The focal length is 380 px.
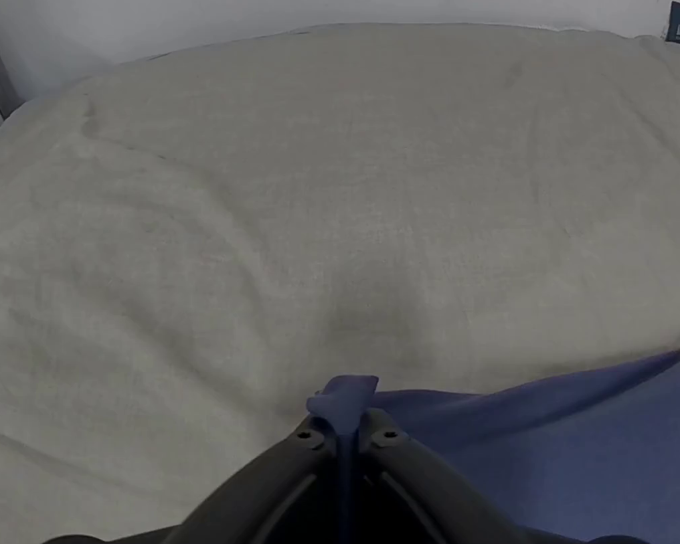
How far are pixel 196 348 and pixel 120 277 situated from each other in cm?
9.4

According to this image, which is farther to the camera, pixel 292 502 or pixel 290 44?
pixel 290 44

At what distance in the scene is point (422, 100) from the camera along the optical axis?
0.374m

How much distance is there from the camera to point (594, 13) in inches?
23.59

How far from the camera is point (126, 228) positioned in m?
0.280

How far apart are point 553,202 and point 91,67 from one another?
107.0cm

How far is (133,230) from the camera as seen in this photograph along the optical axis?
0.907ft

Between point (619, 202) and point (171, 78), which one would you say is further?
point (171, 78)

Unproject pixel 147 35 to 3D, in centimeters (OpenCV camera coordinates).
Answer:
(-45.9, -55.2, 71.2)

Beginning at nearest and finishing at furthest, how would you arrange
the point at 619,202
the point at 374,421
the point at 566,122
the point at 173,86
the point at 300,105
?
the point at 374,421, the point at 619,202, the point at 566,122, the point at 300,105, the point at 173,86

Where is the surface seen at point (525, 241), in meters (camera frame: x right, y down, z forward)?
(0.122, -0.018, 0.231)

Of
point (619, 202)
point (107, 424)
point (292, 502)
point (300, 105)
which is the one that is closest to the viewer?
point (292, 502)

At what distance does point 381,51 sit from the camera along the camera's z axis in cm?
50.3

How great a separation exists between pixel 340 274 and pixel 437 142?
0.166 m

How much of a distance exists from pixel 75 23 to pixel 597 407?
1168 mm

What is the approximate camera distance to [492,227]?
0.242 metres

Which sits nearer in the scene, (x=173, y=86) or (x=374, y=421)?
(x=374, y=421)

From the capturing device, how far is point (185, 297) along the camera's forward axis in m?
0.228

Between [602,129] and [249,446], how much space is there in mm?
414

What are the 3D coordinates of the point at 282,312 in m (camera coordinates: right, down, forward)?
(-0.033, 0.023, 0.216)

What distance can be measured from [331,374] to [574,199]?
0.721ft

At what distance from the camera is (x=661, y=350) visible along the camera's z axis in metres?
0.168

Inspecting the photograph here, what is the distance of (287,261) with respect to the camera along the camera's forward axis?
240mm
